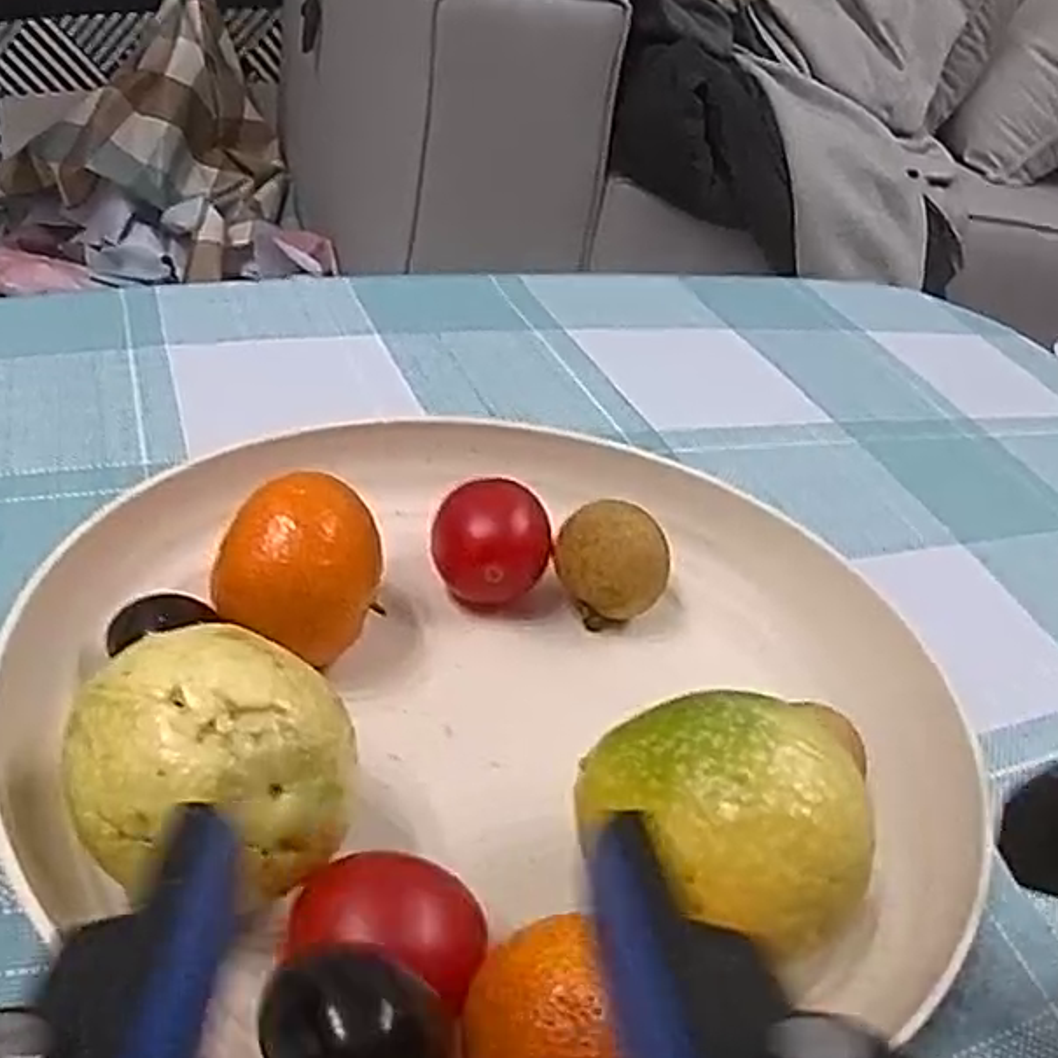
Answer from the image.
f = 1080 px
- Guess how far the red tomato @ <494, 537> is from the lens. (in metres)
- The red tomato @ <494, 537> sits about 0.24 m away.
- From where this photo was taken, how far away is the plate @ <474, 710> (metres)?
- Depth: 0.23 m.
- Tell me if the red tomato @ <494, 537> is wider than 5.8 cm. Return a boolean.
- false
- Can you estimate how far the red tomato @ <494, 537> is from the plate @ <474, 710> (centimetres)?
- About 4 cm, straight-line.
